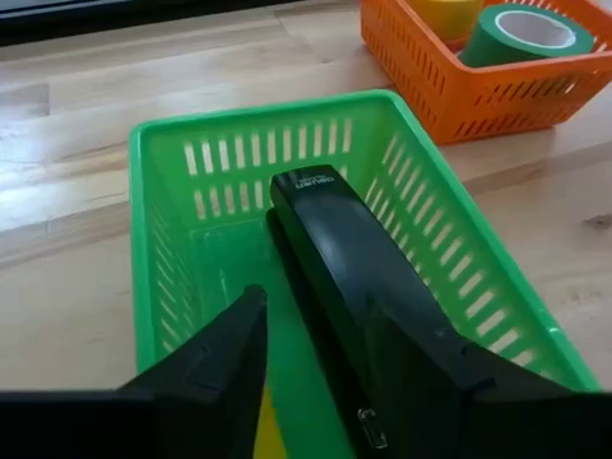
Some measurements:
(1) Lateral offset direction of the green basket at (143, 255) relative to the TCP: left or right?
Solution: Left
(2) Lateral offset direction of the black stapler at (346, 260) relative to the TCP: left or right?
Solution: Right
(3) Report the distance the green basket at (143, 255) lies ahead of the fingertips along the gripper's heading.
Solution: 2.8 centimeters
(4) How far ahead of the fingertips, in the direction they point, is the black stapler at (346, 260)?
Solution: 3.6 centimeters
